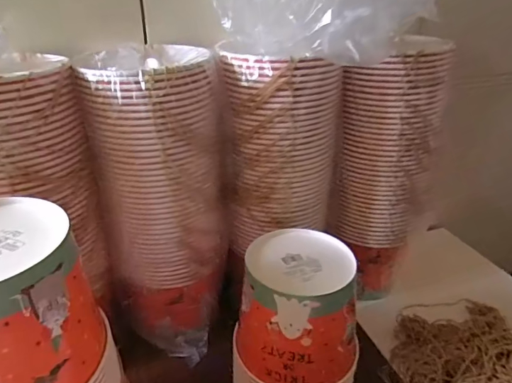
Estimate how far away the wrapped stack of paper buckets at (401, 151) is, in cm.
64.0
